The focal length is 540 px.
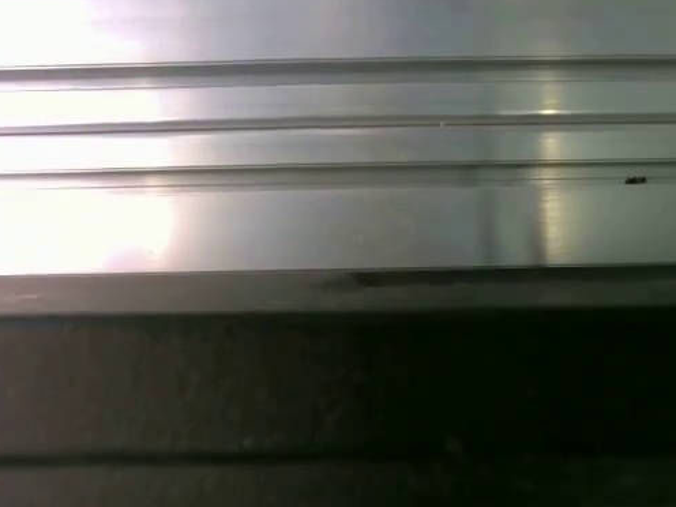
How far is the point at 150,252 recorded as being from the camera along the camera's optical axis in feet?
0.751

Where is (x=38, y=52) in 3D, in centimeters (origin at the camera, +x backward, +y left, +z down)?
(-21.0, 11.5, -7.7)

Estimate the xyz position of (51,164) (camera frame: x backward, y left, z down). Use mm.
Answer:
(-218, 114, -35)

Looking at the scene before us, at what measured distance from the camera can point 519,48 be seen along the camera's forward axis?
20.3 centimetres

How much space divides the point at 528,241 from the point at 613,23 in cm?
9.0

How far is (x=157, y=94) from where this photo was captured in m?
0.212

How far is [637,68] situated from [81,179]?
0.741 feet

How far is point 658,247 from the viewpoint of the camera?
221mm

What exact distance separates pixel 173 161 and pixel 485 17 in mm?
134

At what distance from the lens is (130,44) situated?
0.209 m

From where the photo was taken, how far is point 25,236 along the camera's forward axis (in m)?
0.230

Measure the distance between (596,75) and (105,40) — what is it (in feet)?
0.622

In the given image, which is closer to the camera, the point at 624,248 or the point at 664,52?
the point at 664,52

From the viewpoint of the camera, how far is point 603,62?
0.203 meters

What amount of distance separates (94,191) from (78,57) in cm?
5.3

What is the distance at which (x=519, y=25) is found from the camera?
20.3cm

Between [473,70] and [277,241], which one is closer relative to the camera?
[473,70]

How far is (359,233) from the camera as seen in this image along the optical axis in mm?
226

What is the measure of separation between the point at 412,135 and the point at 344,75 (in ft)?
0.115

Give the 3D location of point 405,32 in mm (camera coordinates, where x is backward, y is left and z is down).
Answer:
(-204, -26, -84)
